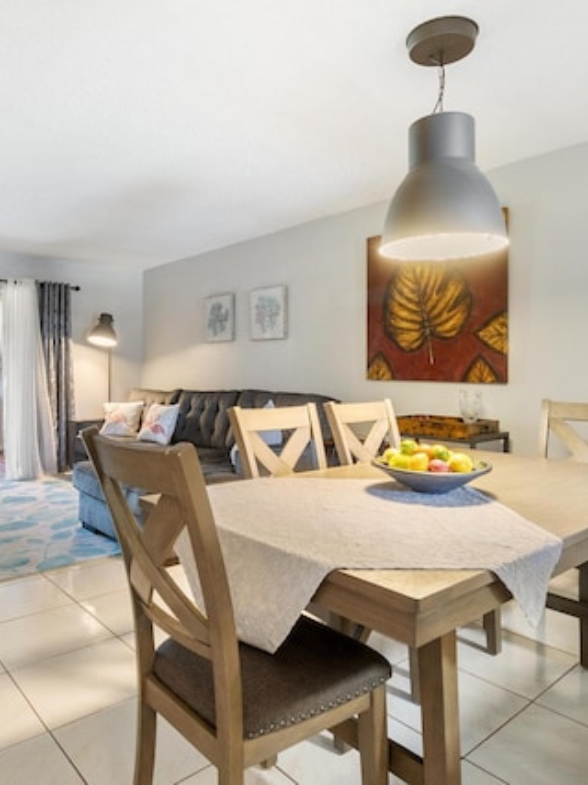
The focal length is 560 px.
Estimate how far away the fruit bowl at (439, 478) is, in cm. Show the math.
Opposite edges: (375, 466), (491, 466)
True size ≈ 32.5 cm
Size in pixels = 491 − 375 = 116 px
Depth = focal length × true size / size in pixels = 560 × 32.5 / 116 = 156.9 cm
